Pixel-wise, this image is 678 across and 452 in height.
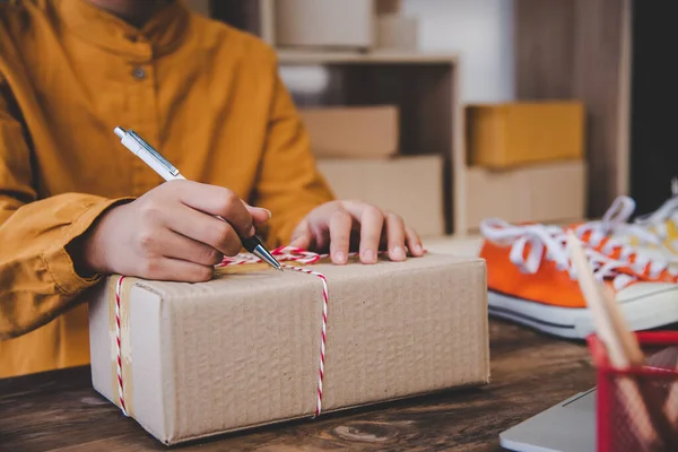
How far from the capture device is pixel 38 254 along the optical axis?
27.8 inches

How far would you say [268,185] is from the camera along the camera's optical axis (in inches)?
50.3

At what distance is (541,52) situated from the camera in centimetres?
308

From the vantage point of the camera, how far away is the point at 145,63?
3.69ft

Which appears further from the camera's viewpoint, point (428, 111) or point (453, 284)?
point (428, 111)

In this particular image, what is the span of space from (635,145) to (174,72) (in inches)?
84.9

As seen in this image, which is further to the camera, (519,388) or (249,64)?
(249,64)

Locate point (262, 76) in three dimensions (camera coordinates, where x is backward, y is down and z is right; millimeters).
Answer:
(-1299, -241, -123)

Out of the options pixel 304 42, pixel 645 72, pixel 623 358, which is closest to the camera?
pixel 623 358

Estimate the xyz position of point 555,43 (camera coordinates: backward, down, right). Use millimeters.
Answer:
(-3043, -689, 817)

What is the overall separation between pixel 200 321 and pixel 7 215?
1.19 feet

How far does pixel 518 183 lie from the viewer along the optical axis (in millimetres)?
2699

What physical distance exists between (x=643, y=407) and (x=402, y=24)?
7.49 ft

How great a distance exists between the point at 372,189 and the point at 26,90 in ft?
4.85

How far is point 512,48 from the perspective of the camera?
314 centimetres

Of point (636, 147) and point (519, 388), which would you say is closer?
point (519, 388)

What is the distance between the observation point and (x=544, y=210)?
2.79 meters

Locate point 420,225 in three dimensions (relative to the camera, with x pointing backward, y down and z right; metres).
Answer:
(-2.55, 0.00, 0.26)

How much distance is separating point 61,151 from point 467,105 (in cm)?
181

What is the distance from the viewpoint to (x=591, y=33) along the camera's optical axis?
2.95 m

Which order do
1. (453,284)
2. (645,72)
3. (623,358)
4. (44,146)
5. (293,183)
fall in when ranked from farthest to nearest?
1. (645,72)
2. (293,183)
3. (44,146)
4. (453,284)
5. (623,358)

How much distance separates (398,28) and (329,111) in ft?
1.49

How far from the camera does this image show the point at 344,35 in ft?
7.68
